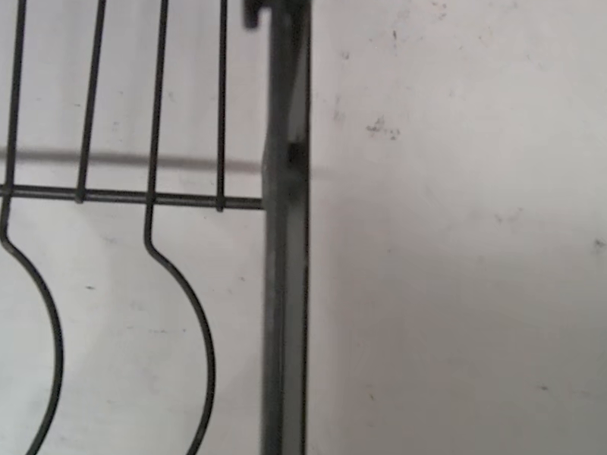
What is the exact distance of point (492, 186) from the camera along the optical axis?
0.18 m

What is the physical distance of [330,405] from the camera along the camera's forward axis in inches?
6.01

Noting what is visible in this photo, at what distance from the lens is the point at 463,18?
0.666 ft

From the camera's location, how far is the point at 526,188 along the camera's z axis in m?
0.19

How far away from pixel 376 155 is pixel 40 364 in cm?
12.3

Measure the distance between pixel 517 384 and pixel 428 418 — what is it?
3.2 centimetres

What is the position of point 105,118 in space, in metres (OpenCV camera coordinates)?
(-0.062, -0.031, 0.157)

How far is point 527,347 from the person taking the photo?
169 mm

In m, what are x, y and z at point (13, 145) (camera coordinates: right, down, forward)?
(-0.086, -0.023, 0.150)

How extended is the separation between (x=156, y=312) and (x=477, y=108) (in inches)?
5.17

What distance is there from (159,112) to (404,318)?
0.326ft

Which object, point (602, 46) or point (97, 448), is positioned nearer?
point (97, 448)

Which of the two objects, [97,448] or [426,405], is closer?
[97,448]

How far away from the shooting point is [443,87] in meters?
0.19

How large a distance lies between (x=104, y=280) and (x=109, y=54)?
0.07 meters

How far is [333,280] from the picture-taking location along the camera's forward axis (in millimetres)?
164

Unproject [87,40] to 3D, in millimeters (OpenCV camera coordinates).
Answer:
(-69, -55, 162)

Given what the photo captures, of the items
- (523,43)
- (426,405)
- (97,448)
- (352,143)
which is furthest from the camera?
(523,43)

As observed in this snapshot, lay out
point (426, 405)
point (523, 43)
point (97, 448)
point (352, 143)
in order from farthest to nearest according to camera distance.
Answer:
point (523, 43)
point (352, 143)
point (426, 405)
point (97, 448)

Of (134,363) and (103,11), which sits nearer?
(134,363)

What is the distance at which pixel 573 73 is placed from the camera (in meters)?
0.20

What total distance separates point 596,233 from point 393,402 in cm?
9.3

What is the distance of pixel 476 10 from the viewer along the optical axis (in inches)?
8.08
